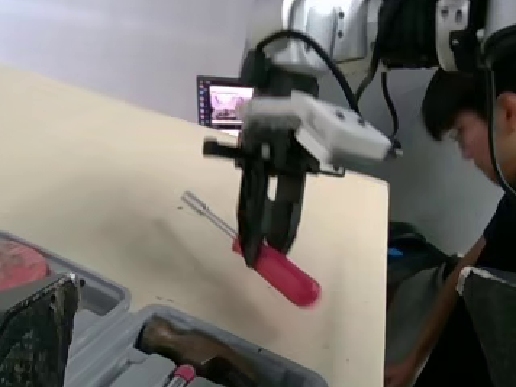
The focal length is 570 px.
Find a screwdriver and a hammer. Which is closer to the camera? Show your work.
Screwdriver: at (296, 284), depth ≈ 37.9 cm
Hammer: at (212, 357), depth ≈ 30.6 cm
Compare the depths: 30.6 < 37.9
Closer: hammer
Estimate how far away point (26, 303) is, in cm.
7.8
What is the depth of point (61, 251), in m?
0.405
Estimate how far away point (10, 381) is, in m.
0.070
